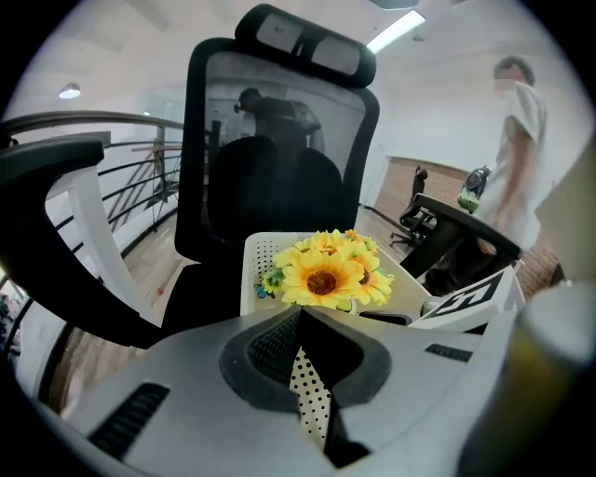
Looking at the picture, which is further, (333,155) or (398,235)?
(398,235)

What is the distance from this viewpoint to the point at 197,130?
0.198 m

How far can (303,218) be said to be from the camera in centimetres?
34.8

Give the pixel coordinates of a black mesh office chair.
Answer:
[279, 150]

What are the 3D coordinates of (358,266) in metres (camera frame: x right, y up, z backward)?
(0.071, -0.038, -0.164)

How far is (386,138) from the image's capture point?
96.36 inches

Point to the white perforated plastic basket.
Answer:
[256, 271]

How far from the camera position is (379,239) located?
5.949 feet

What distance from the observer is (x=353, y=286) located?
0.498ft

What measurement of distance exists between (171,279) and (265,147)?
3.293 feet

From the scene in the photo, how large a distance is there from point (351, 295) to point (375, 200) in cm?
352.9

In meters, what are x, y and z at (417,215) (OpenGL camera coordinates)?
(1.664, 0.288, -1.655)

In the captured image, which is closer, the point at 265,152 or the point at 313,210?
the point at 265,152

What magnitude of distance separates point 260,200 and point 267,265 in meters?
0.142

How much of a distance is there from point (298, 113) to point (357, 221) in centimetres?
220.7

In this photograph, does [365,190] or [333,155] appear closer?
[333,155]

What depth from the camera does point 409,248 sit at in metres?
1.791

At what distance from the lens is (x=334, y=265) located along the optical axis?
0.176m

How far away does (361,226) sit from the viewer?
2078mm
